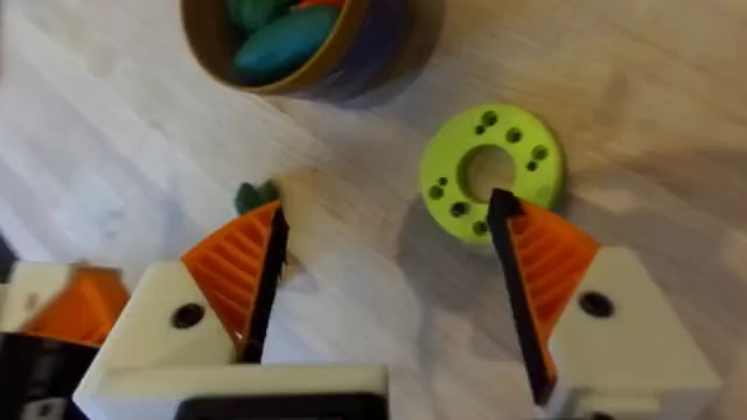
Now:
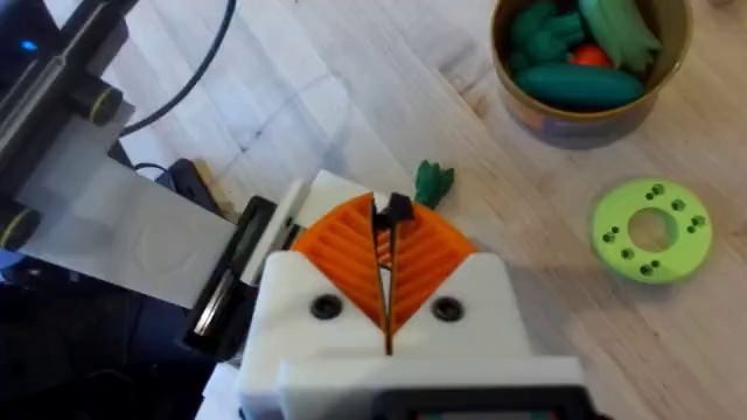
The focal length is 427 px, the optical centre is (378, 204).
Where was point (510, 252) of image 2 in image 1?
[356, 251]
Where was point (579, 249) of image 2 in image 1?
[420, 218]
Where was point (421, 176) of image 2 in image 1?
[238, 199]
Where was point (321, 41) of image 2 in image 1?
[134, 98]
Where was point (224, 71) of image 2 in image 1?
[76, 165]
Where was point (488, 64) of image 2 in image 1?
hidden
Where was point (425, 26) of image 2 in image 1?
hidden
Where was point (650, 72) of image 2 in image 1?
out of view
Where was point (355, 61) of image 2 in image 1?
[165, 104]
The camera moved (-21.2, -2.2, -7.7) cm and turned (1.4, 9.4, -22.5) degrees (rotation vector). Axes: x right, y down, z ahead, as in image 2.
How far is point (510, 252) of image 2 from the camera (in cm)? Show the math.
Match in image 1: (356, 251)
Lens distortion: small
With the camera's turn undone = (356, 251) rotated by (-1.4, -9.4, 22.5) degrees = (267, 236)
Parallax in x = 267 - 510 = -243 px
Pixels from centre = 267 - 378 = -111 px
Depth = (focal length * move right - pixels from centre * move ahead) / parallax = (427 * (-21.2) - (-111) * (-7.7)) / (-243) = (-9052.4 - 854.7) / (-243) = -9907.1 / (-243) = 40.8 cm
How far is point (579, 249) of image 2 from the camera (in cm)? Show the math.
Match in image 1: (420, 218)
Lens distortion: small
With the camera's turn undone = (420, 218) rotated by (-1.4, -9.4, 22.5) degrees = (341, 230)
Parallax in x = 341 - 579 = -238 px
Pixels from centre = 341 - 378 = -37 px
Depth = (focal length * move right - pixels from centre * move ahead) / parallax = (427 * (-21.2) - (-37) * (-7.7)) / (-238) = (-9052.4 - 284.9) / (-238) = -9337.3 / (-238) = 39.2 cm
